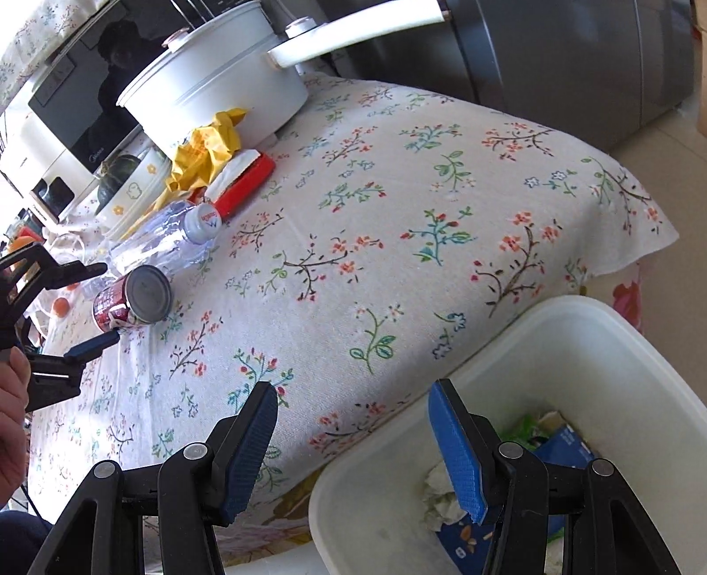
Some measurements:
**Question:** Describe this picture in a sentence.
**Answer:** Gripper jaws are seen near a table with a floral cloth that holds a white pot, a can, a clear plastic bottle and some wrappers, with a pale bin containing some trash beside it.

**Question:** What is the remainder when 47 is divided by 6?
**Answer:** The remainder is 5.

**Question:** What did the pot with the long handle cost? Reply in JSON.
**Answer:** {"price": null, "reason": "The photo can't show what the pot cost."}

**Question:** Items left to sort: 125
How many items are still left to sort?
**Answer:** 125 items

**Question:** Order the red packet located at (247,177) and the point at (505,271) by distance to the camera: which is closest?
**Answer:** The point at (505,271).

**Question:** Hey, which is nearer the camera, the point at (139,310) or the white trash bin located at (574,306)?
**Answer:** The white trash bin located at (574,306).

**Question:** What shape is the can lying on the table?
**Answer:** The can is a cylinder.

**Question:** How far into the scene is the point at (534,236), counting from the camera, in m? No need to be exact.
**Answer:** Roughly 0.14 m.

